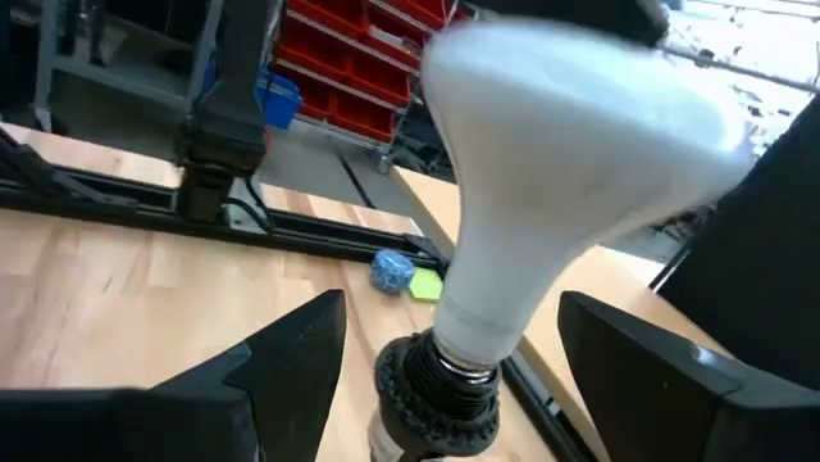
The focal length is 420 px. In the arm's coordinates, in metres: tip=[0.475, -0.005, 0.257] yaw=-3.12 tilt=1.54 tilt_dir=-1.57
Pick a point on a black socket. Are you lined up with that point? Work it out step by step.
Black socket: pixel (429, 384)
Going straight down, the gripper lands at: (452, 302)
Error right in the picture ~ 0.010 m (measured parallel to the ground, though from here the point appears left of the landing spot)
Error up in the picture ~ 0.013 m (measured parallel to the ground, though from here the point appears below the landing spot)
Picture right, in the arm's axes = (cos(yaw), sin(yaw)) = (cos(-3.12), sin(-3.12)) = (-1.000, -0.022)
Picture up, in the arm's axes = (-sin(yaw), cos(yaw)) = (0.022, -1.000)
Move = error right * picture right + error up * picture up = 0.010 * (-1.000, -0.022) + 0.013 * (0.022, -1.000) = (-0.010, -0.013) m
New position = tip + move = (0.475, -0.005) + (-0.010, -0.013) = (0.465, -0.018) m
Distance to move = sqrt((-0.010)**2 + (-0.013)**2) = 0.016 m
Lined up (within 0.02 m)? 0.016 < 0.02, so yes
